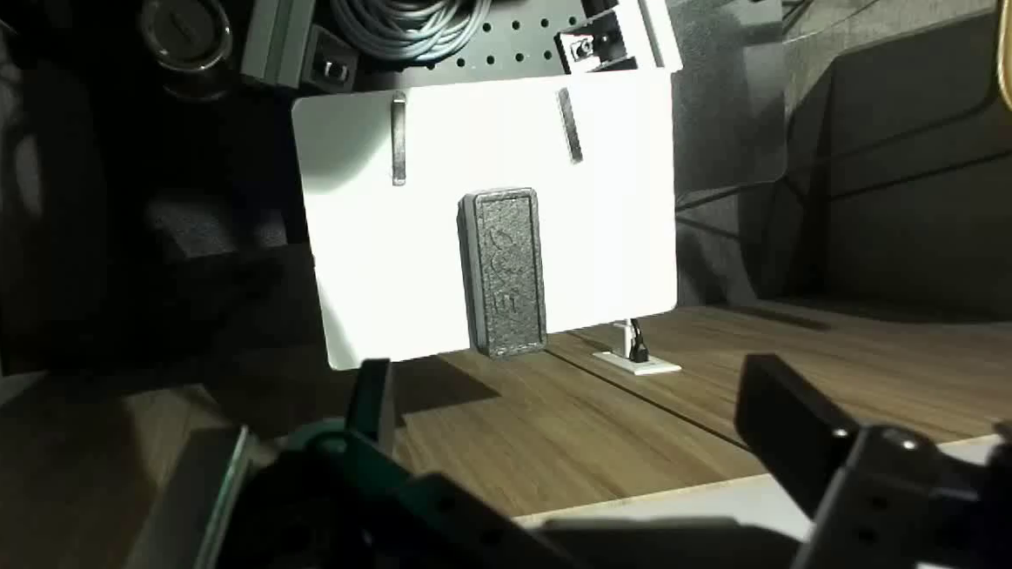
the dark grey block-shaped eraser end-to-end length ... 12.7 centimetres
farther of the white tray and the plug ... the plug
the dark grey block-shaped eraser aperture needed ... 6.1 centimetres
the dark grey block-shaped eraser z-depth ... 48.7 centimetres
the dark grey block-shaped eraser at pixel (511, 269) to the plug at pixel (638, 362) dist ... 66.7 centimetres
